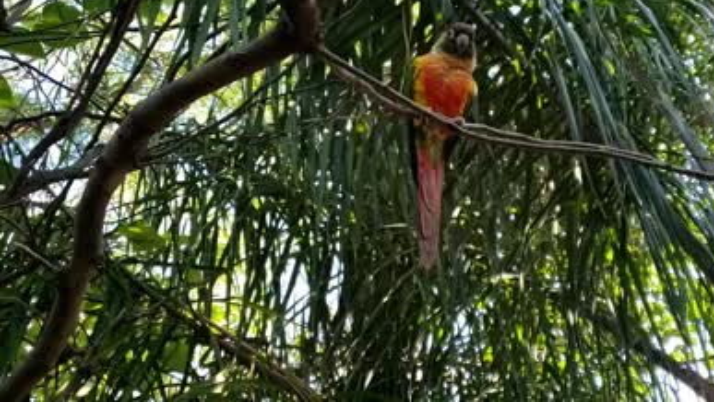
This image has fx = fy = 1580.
Work out how far the orange parrot at (432, 139) is from the camera's viewpoint. (in m) A rough figure will do. Leave out the unit. 1.6
